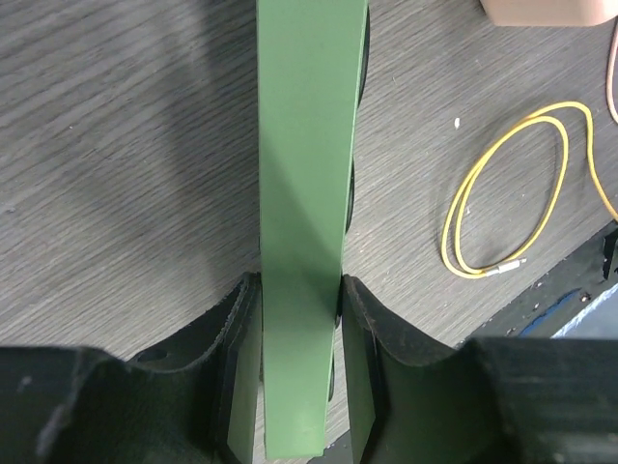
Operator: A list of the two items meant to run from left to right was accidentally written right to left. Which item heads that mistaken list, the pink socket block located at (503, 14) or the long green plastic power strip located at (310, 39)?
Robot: The pink socket block.
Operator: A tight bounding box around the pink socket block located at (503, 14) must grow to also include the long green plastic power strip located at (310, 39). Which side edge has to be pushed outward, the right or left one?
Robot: Left.
